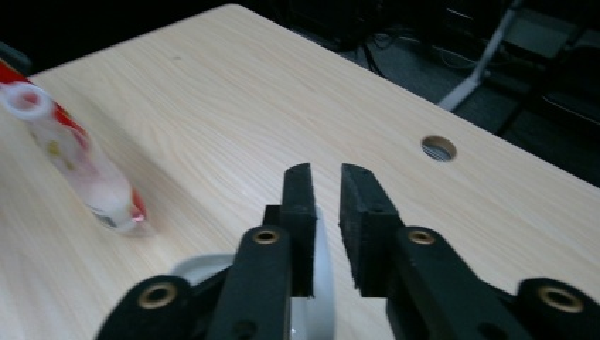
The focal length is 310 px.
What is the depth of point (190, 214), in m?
0.347
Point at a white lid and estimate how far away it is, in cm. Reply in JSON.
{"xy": [27, 102], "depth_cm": 18.2}
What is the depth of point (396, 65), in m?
1.630
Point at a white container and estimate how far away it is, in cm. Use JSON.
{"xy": [98, 182], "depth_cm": 25.1}
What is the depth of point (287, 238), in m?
0.071
